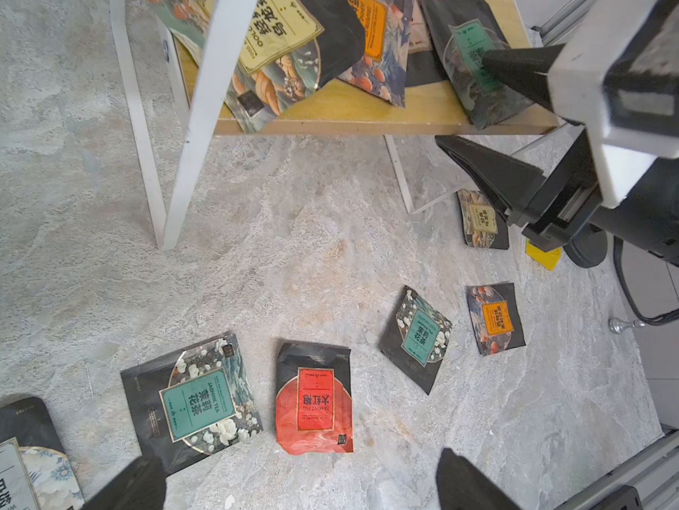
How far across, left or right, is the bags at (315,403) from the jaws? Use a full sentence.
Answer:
The lateral offset of the bags at (315,403) from the gripper fingertips is 11 millimeters right.
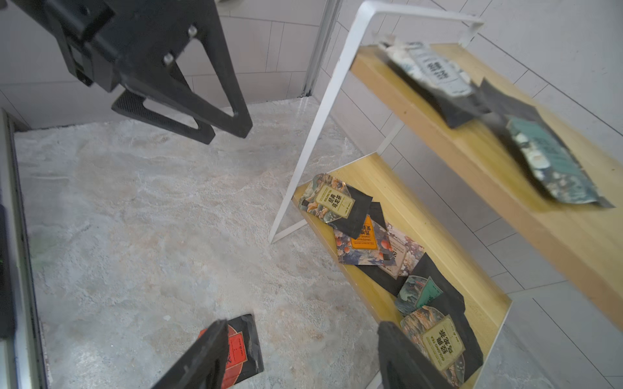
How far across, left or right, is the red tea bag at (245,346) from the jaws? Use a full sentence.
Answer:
The lateral offset of the red tea bag at (245,346) from the gripper fingertips is 88 millimeters left.
